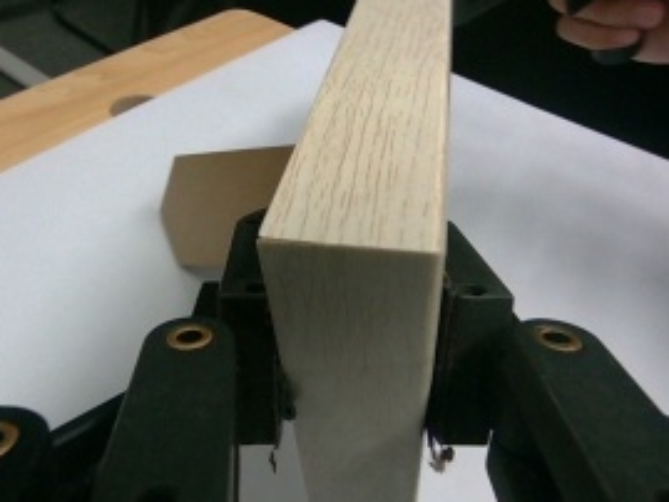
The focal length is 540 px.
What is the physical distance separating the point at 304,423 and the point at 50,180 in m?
0.309

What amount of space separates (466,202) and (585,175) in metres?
0.131

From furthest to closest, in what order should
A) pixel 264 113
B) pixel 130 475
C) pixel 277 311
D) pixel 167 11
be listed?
1. pixel 167 11
2. pixel 264 113
3. pixel 277 311
4. pixel 130 475

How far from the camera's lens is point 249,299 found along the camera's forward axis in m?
0.079

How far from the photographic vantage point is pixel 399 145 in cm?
7.9

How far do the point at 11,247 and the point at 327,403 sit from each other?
0.888ft

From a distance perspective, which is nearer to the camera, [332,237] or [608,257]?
[332,237]

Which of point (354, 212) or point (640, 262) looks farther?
point (640, 262)

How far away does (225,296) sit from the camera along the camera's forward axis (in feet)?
0.263

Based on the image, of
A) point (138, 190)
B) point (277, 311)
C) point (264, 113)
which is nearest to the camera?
point (277, 311)

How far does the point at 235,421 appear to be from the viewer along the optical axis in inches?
2.38

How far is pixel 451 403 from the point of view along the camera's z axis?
0.275ft

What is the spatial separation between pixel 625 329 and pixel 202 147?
30.0 cm

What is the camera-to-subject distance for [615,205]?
44.0 centimetres

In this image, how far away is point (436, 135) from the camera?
80 mm

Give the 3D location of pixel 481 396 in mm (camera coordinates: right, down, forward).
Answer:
(22, 22, 83)

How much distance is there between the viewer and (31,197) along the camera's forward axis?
0.315m

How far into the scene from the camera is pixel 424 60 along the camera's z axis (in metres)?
0.099

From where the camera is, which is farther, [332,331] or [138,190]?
[138,190]

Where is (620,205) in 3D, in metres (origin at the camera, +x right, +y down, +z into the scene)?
(0.224, -0.037, 0.442)

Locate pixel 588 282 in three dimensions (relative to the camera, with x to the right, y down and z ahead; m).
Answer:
(0.164, 0.020, 0.366)

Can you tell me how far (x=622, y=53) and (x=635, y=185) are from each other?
0.193m

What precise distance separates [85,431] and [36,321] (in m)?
0.227
